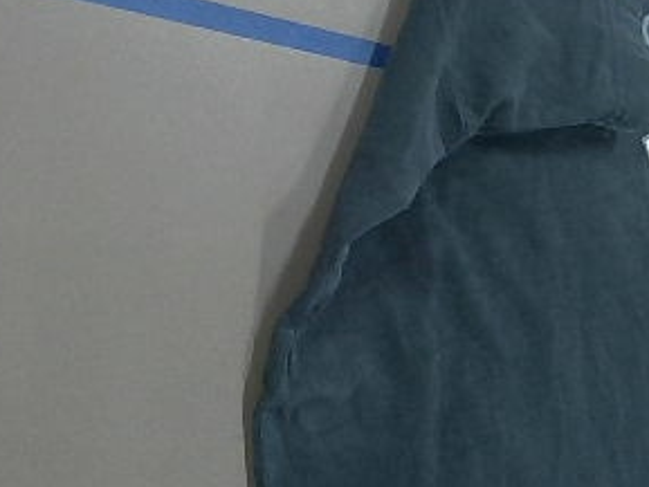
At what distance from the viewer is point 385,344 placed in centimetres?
36.8

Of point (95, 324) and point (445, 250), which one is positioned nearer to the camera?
point (95, 324)

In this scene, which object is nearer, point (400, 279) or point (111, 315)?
point (111, 315)

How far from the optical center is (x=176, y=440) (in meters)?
0.325

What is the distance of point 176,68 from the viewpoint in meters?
0.346

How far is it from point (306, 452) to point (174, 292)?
6.9 centimetres

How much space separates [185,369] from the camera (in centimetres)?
33.1

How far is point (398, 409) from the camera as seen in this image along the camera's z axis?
366mm

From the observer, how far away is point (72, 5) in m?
0.330

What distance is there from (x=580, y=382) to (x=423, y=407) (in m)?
0.079

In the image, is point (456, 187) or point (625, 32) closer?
point (456, 187)

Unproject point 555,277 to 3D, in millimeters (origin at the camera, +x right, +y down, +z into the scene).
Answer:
(93, 14, 417)

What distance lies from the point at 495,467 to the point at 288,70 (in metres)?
0.164

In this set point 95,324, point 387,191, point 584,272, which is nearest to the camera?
point 95,324

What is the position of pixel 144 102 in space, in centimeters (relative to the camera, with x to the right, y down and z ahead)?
(-5.8, -4.5, 33.8)

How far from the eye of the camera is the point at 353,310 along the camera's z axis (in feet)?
1.193

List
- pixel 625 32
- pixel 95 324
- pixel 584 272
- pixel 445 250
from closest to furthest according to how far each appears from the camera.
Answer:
pixel 95 324
pixel 445 250
pixel 584 272
pixel 625 32

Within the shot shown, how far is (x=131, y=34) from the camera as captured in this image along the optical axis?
33.9 centimetres

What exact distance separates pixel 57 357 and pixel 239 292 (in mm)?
64

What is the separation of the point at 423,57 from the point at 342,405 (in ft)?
0.431

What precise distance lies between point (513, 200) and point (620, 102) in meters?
0.071

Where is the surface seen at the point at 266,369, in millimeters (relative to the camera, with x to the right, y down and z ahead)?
(-19, 41, 344)

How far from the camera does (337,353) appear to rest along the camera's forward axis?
1.172 feet
